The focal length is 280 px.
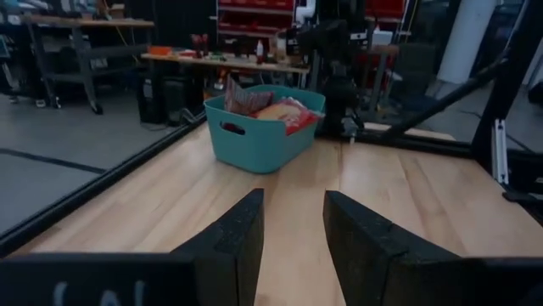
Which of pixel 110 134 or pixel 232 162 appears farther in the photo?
pixel 110 134

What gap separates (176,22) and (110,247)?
3879 millimetres

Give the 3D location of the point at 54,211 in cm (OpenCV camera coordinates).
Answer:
(-30.8, 7.8, 38.2)

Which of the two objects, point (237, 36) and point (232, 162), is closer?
point (232, 162)

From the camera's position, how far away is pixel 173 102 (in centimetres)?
289.6

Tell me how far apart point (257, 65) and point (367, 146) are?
208.1cm

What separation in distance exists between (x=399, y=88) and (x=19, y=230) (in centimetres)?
280.7

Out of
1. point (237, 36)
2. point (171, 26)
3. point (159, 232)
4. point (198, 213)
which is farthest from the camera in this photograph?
point (171, 26)

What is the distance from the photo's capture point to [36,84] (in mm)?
3451

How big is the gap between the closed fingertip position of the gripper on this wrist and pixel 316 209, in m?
0.355

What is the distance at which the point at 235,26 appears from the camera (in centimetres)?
312.8

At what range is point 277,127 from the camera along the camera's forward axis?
494 millimetres

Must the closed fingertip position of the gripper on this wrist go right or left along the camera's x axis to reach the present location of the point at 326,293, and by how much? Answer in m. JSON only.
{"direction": "right", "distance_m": 0.050}

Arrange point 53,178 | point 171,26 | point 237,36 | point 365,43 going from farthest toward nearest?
point 171,26
point 237,36
point 53,178
point 365,43

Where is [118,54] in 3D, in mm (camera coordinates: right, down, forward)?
(-1923, -1245, 3377)

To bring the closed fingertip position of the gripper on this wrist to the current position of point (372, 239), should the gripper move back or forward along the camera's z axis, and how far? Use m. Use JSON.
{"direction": "back", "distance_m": 0.043}

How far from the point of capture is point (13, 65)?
340.6cm

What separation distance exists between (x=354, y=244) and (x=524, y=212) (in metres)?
0.590

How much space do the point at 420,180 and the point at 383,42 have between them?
1894 mm

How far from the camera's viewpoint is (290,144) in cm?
57.1

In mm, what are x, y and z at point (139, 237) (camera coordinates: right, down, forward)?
(-181, 111, 369)

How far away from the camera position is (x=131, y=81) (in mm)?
4221

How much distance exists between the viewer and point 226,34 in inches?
124.60

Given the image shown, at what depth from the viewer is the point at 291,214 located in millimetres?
437

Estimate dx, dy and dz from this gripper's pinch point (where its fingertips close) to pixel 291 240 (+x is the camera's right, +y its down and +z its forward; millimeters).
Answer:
(15, 100, 273)

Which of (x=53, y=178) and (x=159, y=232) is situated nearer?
(x=159, y=232)

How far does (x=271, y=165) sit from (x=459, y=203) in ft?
1.152
